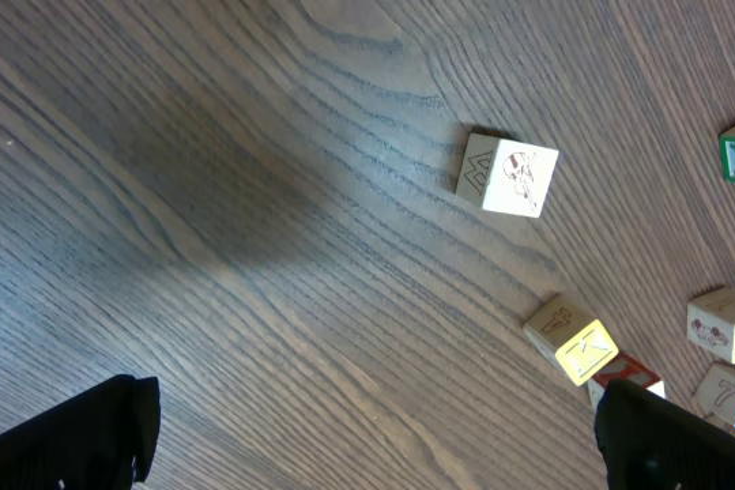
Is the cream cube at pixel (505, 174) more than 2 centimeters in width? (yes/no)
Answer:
yes
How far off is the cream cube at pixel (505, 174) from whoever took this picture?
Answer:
190 millimeters
